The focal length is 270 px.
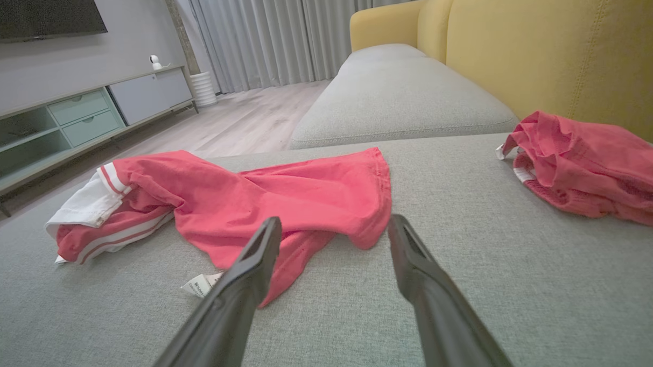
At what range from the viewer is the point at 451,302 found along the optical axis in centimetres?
6.4

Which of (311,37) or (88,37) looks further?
(311,37)

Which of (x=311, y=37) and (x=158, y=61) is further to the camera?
(x=311, y=37)

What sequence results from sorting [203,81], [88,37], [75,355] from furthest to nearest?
[203,81] > [88,37] > [75,355]

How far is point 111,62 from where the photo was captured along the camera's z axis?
236.3 cm

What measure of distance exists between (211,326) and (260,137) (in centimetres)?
186.1

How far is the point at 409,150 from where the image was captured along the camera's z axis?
0.39m

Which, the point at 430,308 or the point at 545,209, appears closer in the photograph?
the point at 430,308

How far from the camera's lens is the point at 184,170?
0.949 feet

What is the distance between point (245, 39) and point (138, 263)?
3981 millimetres

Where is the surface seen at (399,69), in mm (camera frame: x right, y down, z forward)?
(291, -455, 1086)

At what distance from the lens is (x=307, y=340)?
16.6cm

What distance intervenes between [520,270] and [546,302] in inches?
1.04

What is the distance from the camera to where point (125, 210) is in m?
0.28

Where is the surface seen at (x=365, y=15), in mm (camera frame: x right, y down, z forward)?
(364, -1554, 2531)

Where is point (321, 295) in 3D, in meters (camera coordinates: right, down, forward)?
(-0.004, 0.083, 0.191)

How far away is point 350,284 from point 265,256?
0.411ft

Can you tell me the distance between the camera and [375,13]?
2.49 meters

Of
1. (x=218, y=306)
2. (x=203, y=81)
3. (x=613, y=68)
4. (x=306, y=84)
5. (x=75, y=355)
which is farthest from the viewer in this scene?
(x=306, y=84)

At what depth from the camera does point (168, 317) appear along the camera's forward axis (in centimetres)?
19.9

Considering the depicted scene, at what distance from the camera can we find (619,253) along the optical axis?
180 millimetres

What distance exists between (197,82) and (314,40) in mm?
1527

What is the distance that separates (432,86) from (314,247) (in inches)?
27.43
